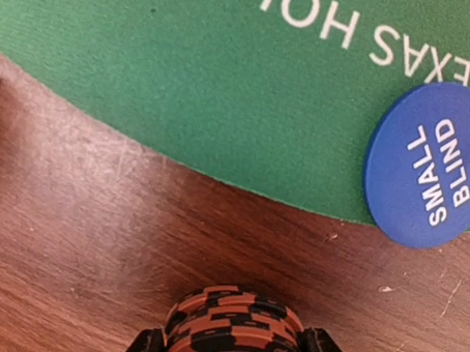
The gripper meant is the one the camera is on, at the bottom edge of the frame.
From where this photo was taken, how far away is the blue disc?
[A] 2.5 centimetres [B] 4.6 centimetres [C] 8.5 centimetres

[C] 8.5 centimetres

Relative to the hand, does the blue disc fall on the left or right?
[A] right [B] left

[A] right

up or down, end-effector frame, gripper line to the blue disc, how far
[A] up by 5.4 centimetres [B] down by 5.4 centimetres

[A] up by 5.4 centimetres

